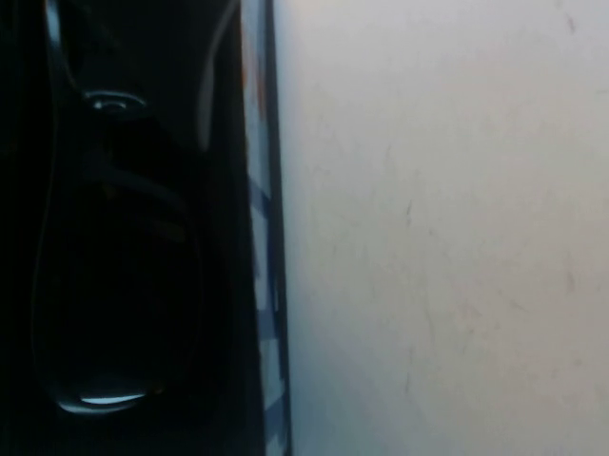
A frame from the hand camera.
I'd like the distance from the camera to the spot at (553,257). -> 16.5 centimetres
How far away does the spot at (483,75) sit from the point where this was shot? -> 17.5 centimetres
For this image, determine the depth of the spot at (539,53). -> 17.5 centimetres
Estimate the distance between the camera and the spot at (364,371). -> 16.5 centimetres
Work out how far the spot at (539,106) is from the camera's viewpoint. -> 17.2 centimetres
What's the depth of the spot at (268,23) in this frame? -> 18.5 centimetres
